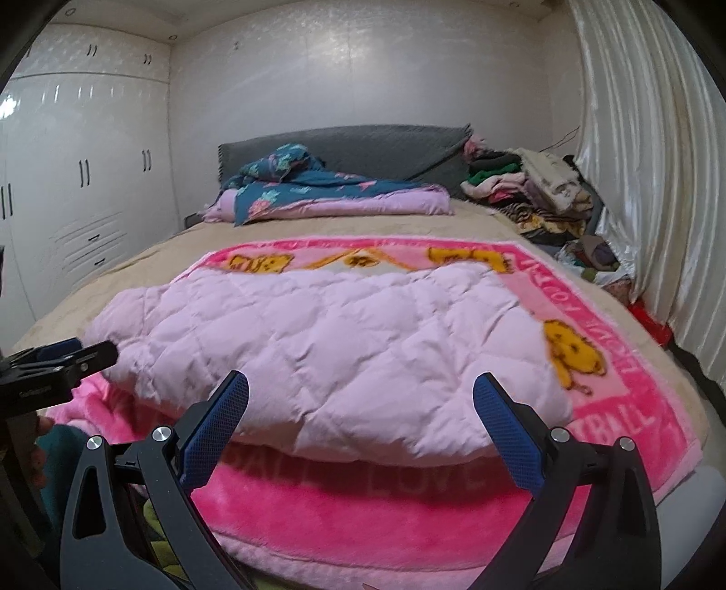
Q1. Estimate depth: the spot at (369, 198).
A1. 1.437 meters.

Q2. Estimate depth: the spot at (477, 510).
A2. 0.173 meters.

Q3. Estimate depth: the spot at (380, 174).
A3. 2.014 meters.

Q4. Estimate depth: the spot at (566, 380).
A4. 0.285 meters.

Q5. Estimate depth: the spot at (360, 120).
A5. 2.046 meters.

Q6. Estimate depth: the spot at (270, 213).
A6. 1.426 meters.

